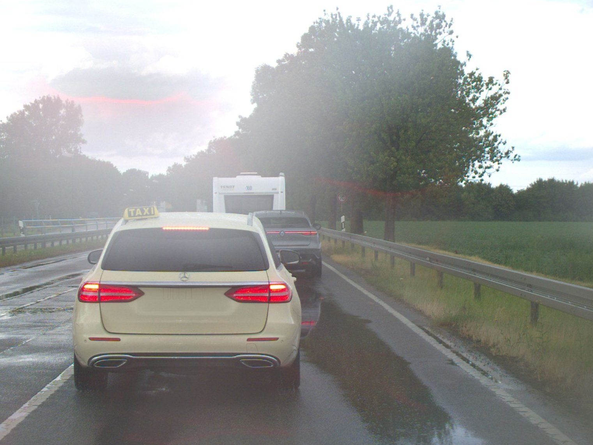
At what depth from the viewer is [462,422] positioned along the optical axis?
31.3ft

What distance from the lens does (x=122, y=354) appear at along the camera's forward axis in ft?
32.2

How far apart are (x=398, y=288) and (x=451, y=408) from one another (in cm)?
1403

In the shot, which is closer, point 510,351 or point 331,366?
point 331,366

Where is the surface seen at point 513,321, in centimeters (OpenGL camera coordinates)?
(267, -122, -1651)

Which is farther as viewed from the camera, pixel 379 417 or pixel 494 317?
pixel 494 317

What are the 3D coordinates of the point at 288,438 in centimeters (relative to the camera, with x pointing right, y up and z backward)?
(-6, -158, -986)

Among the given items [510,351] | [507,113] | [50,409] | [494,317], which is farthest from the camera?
[507,113]

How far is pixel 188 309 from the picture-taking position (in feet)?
32.6

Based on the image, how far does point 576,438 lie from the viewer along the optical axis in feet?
29.4

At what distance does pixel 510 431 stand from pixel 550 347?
13.0 feet

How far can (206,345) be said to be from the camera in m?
9.82

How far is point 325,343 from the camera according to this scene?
32.7ft

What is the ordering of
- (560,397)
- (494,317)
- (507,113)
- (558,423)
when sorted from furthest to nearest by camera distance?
(507,113) > (494,317) > (560,397) > (558,423)

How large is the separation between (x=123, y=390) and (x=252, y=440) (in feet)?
4.93

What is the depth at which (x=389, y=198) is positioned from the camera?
77.3 meters

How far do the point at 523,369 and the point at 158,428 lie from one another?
4140 mm

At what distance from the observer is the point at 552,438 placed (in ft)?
29.0

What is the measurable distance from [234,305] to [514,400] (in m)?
2.42

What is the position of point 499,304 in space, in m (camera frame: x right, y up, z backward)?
(2.96, -1.19, -19.49)

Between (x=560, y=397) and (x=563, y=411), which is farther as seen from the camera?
(x=560, y=397)

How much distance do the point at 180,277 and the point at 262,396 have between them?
109 cm

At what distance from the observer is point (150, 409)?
9.91 meters
